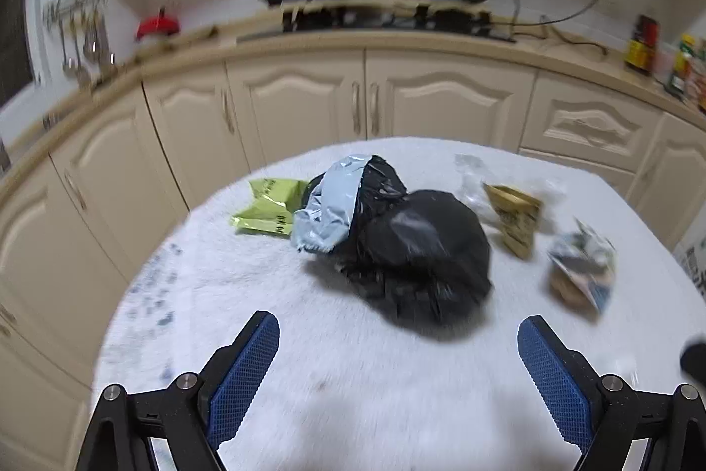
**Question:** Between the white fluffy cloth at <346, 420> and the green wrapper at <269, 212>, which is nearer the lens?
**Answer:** The white fluffy cloth sits closer.

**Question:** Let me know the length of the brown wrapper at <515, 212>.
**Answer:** 5.3 cm, roughly.

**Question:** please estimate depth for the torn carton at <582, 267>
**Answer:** I'd say 18.3 cm.

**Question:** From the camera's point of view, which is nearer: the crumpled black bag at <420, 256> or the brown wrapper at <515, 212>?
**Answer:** The crumpled black bag is nearer.

